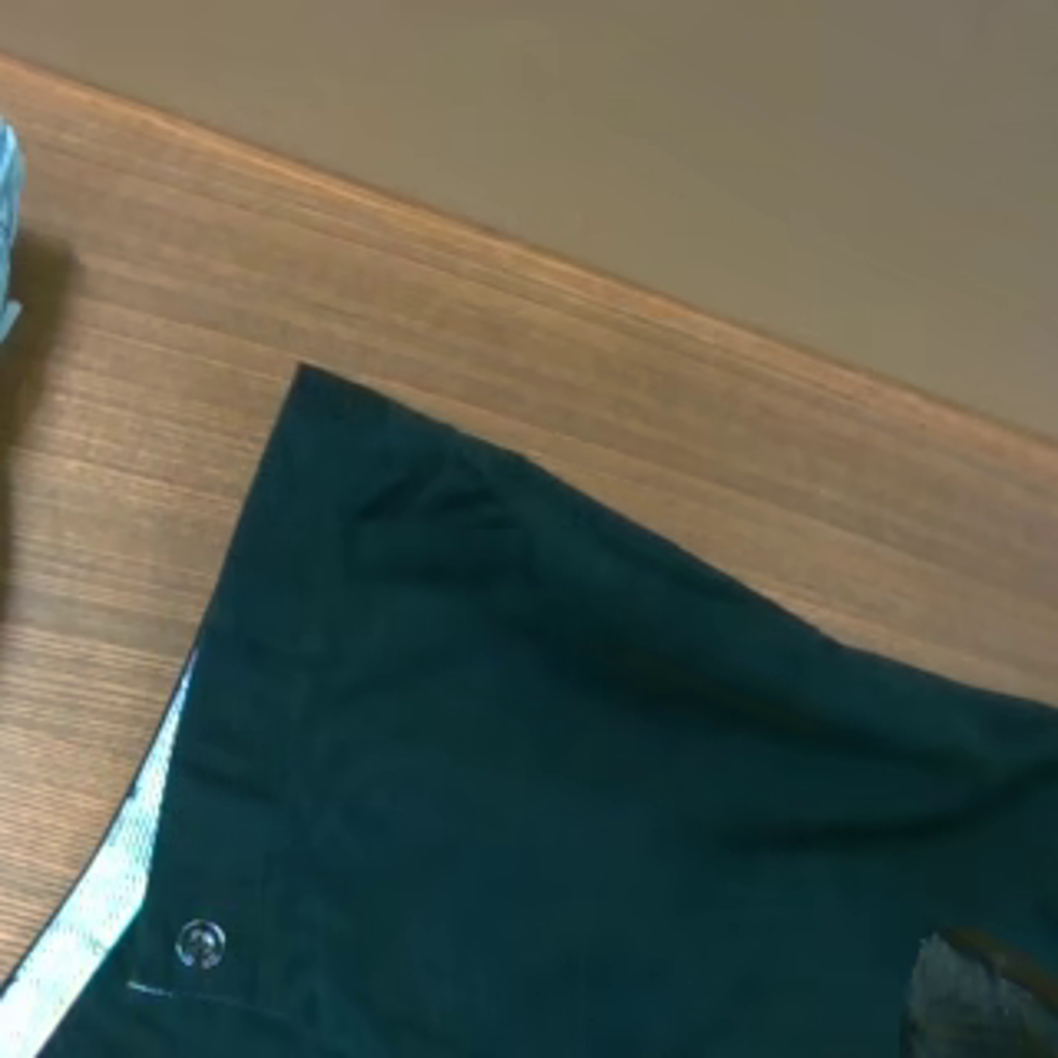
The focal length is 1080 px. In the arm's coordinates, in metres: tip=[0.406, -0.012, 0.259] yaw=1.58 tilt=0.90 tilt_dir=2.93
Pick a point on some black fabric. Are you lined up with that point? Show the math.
Black fabric: at (583, 824)
Going straight down, the gripper lands at: (157, 1042)
Offset right in the picture ≈ 0.148 m
Offset up in the picture ≈ 0.078 m
Picture right, in the arm's axes = (cos(yaw), sin(yaw)) = (cos(1.58), sin(1.58)) = (-0.009, 1.000)
Picture up, in the arm's axes = (-sin(yaw), cos(yaw)) = (-1.000, -0.009)
Move = offset right × picture right + offset up × picture up = 0.148 × (-0.009, 1.000) + 0.078 × (-1.000, -0.009) = (-0.079, 0.147) m
Target = tip + move = (0.406, -0.012) + (-0.079, 0.147) = (0.327, 0.135) m
Distance to move = √((-0.079)² + 0.147²) = 0.167 m
Lined up (within 0.02 m)? 0.167 ≥ 0.02, so no
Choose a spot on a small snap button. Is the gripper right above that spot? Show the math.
Small snap button: at (203, 940)
Going straight down, the gripper lands at: (157, 1042)
Offset right in the picture ≈ 0.011 m
Offset up in the picture ≈ 0.032 m
Picture right, in the arm's axes = (cos(yaw), sin(yaw)) = (cos(1.58), sin(1.58)) = (-0.009, 1.000)
Picture up, in the arm's axes = (-sin(yaw), cos(yaw)) = (-1.000, -0.009)
Move = offset right × picture right + offset up × picture up = 0.011 × (-0.009, 1.000) + 0.032 × (-1.000, -0.009) = (-0.032, 0.011) m
Target = tip + move = (0.406, -0.012) + (-0.032, 0.011) = (0.374, -0.001) m
Distance to move = √((-0.032)² + 0.011²) = 0.034 m
Lined up (within 0.02 m)? 0.034 ≥ 0.02, so no
